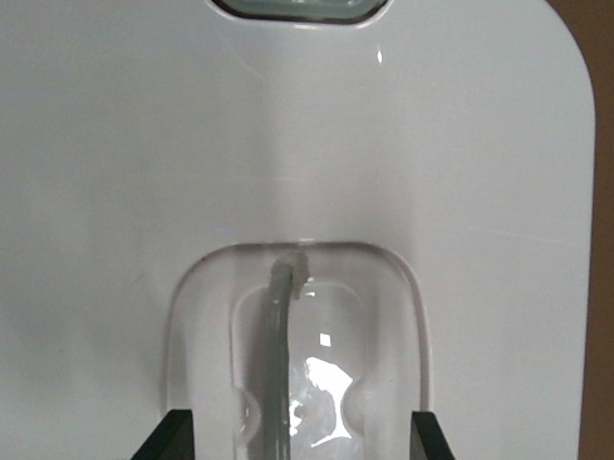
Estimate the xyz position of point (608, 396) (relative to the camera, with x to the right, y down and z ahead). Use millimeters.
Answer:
(232, 129, 353)

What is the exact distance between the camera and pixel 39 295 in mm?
163

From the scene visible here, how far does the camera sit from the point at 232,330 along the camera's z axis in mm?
170

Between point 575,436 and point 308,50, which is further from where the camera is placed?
point 575,436

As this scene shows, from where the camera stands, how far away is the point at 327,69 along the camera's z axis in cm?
16.7

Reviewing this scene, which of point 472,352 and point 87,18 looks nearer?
point 87,18

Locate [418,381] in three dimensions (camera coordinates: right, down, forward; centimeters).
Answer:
(4.2, 5.8, 17.9)

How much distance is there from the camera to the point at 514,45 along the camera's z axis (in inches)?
6.84

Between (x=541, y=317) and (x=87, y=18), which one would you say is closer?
(x=87, y=18)

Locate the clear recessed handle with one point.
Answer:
[279, 390]

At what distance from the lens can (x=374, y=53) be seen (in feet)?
0.553

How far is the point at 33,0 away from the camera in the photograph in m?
0.158

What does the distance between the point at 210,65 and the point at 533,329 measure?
0.151 m

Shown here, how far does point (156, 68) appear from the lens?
0.532 feet

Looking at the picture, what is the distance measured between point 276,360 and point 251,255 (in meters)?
0.039

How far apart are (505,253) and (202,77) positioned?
12.4 cm

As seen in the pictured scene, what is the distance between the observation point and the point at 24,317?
16.3 centimetres

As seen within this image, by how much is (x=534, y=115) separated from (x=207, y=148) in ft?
0.385
